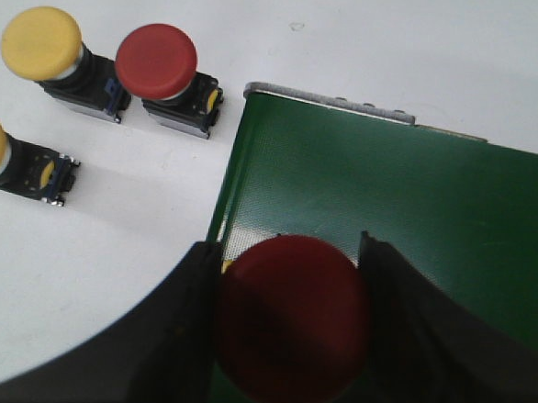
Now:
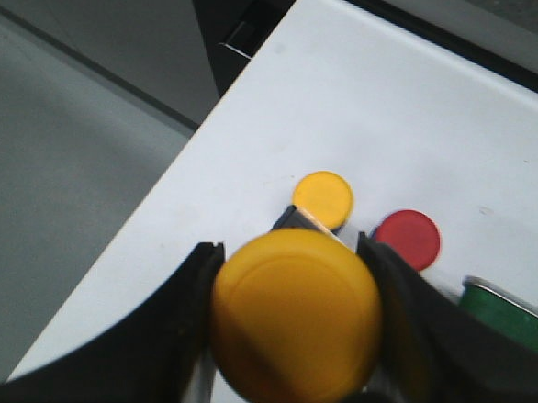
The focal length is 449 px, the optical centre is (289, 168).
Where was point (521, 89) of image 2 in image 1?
out of view
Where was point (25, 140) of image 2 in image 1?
out of view
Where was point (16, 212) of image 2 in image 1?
out of view
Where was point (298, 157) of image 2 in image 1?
hidden
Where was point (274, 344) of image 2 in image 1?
moved
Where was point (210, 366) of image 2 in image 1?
on the gripper
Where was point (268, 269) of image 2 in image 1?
moved
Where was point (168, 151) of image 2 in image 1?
hidden
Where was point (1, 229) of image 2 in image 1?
out of view
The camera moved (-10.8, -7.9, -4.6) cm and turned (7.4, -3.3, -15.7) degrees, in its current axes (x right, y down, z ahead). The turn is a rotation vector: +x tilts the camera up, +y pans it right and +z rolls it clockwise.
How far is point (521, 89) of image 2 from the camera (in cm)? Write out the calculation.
In image 1: out of view, so can't triangulate
Depth ≈ 38.2 cm
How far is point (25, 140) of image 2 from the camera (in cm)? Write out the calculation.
In image 1: out of view, so can't triangulate
Depth ≈ 120.8 cm
